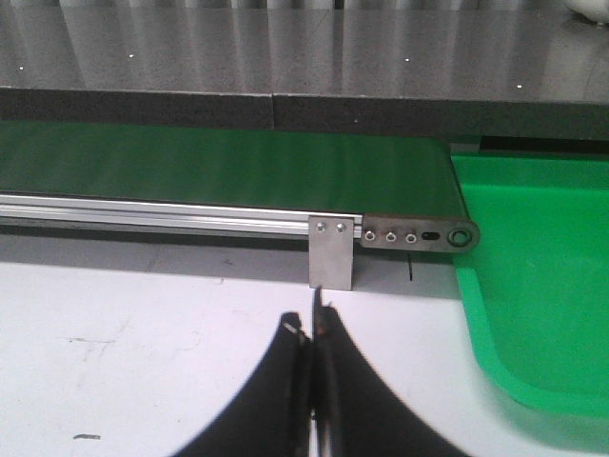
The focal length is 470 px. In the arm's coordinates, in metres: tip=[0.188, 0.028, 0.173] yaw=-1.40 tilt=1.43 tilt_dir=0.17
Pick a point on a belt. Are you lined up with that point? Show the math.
Belt: at (239, 167)
Where the gripper would land if it went straight down: below the image
Error right in the image ≈ -0.060 m
Error up in the image ≈ 0.286 m
Image right, in the arm's axes = (cos(yaw), sin(yaw)) = (cos(-1.40), sin(-1.40)) = (0.170, -0.985)
Image up, in the arm's axes = (-sin(yaw), cos(yaw)) = (0.985, 0.170)
Move = error right × image right + error up × image up = -0.060 × (0.170, -0.985) + 0.286 × (0.985, 0.170) = (0.272, 0.108) m
New position = tip + move = (0.188, 0.028) + (0.272, 0.108) = (0.460, 0.136) m
Distance to move = √(0.272² + 0.108²) = 0.293 m
Lined up (within 0.02 m)? 0.293 ≥ 0.02, so no
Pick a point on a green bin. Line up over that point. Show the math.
Green bin: at (533, 287)
Where the gripper would land if it went straight down: below the image
Error right in the image ≈ 0.174 m
Error up in the image ≈ 0.217 m
Image right, in the arm's axes = (cos(yaw), sin(yaw)) = (cos(-1.40), sin(-1.40)) = (0.170, -0.985)
Image up, in the arm's axes = (-sin(yaw), cos(yaw)) = (0.985, 0.170)
Move = error right × image right + error up × image up = 0.174 × (0.170, -0.985) + 0.217 × (0.985, 0.170) = (0.243, -0.134) m
New position = tip + move = (0.188, 0.028) + (0.243, -0.134) = (0.431, -0.106) m
Distance to move = √(0.243² + (-0.134)²) = 0.277 m
Lined up before the move (within 0.02 m)? 0.277 ≥ 0.02, so no
